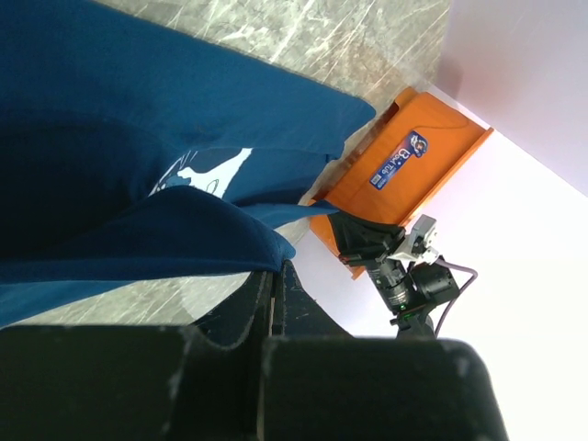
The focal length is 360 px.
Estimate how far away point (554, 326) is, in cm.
79.5
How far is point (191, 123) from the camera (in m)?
0.25
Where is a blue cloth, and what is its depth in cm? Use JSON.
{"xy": [119, 103], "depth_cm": 19.4}
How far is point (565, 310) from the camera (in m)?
0.79
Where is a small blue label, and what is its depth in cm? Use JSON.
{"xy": [413, 144], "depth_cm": 63.7}
